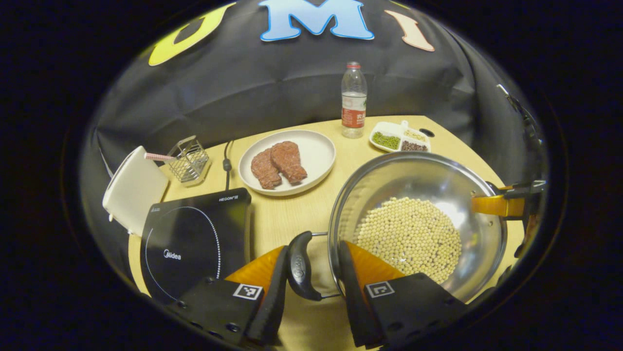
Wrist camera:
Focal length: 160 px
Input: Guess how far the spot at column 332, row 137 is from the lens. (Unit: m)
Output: Depth: 0.405 m.
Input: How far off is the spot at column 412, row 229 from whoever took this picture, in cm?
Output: Depth: 18.6 cm.
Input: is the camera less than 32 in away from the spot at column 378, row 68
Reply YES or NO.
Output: YES
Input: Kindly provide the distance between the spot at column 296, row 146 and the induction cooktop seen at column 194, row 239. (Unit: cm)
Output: Roughly 31.1 cm in a straight line.
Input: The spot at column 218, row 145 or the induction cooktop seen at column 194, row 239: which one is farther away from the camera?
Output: Looks like the spot at column 218, row 145.
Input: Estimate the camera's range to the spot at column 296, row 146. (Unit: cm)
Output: Estimated at 36.9 cm.
